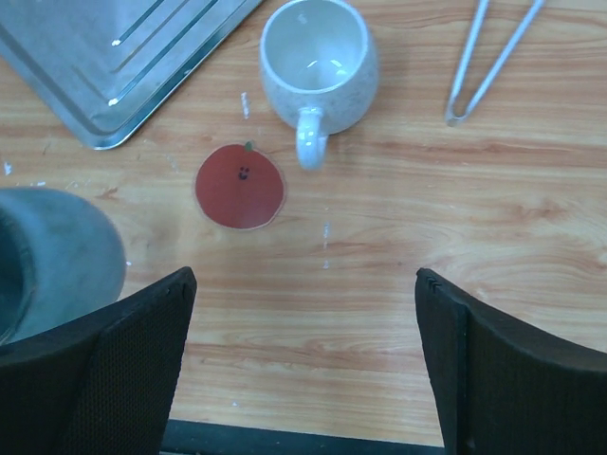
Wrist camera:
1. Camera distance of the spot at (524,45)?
Roughly 35.5 cm.
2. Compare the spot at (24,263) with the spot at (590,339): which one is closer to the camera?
The spot at (24,263).
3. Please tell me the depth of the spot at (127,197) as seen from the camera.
Roughly 40.1 cm.
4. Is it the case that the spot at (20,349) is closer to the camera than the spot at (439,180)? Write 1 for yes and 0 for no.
1
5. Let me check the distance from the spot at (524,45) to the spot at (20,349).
Roughly 41.9 cm.
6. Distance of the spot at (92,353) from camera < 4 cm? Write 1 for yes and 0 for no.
0
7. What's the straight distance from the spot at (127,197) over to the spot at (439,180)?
Roughly 29.4 cm.
